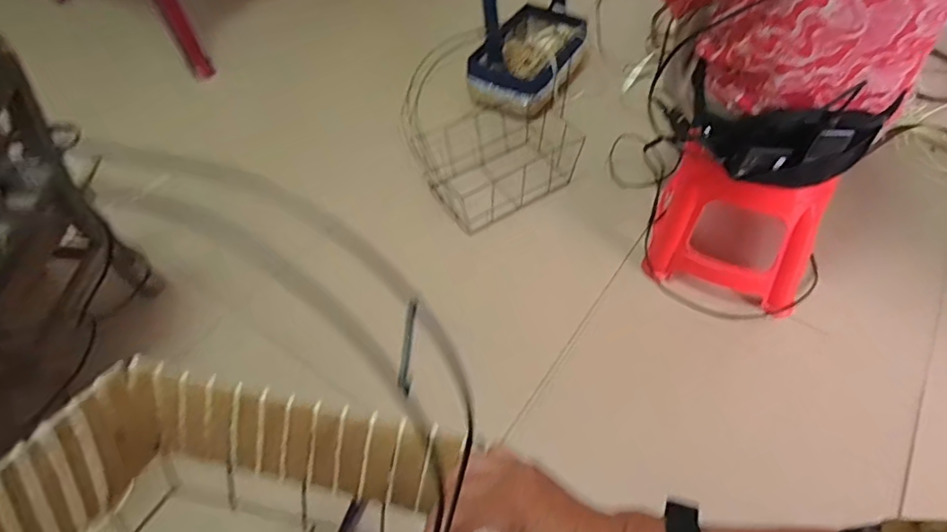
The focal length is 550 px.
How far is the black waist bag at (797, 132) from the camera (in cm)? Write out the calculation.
Edge pixels: (691, 78), (896, 111)
True size ≈ 33.6 cm
Size in the image = sqrt((896 - 691)^2 + (111 - 78)^2) = 208 px
Depth = focal length * true size / size in the image = 550 * 33.6 / 208 = 88.8 cm
